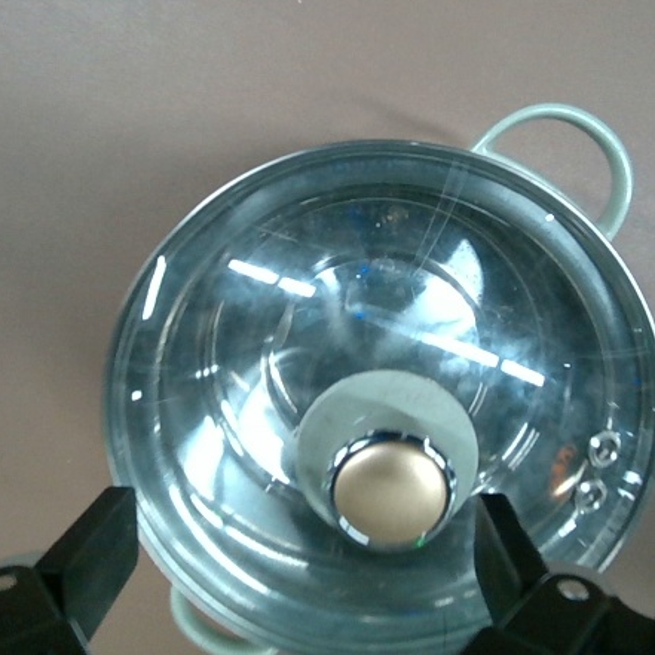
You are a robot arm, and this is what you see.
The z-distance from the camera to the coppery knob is 187 millimeters.
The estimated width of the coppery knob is 37 millimeters.
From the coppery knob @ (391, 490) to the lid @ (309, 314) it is 159 millimeters.
